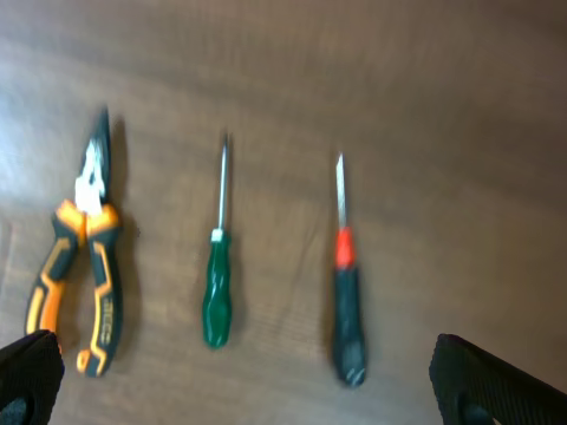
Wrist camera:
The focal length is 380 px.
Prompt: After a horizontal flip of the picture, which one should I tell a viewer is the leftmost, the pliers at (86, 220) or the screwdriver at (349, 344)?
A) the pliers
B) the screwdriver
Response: B) the screwdriver

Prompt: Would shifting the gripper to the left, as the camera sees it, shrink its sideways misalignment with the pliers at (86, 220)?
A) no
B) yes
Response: B) yes

